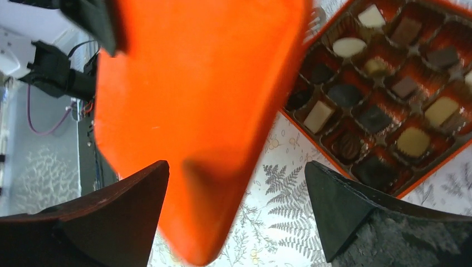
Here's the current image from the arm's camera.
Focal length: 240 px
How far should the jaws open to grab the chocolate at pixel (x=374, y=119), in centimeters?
I'd put it at 2.4 cm.
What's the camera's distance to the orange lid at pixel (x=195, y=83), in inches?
About 5.5 in.
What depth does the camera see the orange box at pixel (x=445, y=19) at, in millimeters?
230 mm.
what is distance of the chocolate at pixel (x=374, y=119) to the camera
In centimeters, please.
The chocolate at pixel (x=374, y=119) sits about 25.5 cm away.
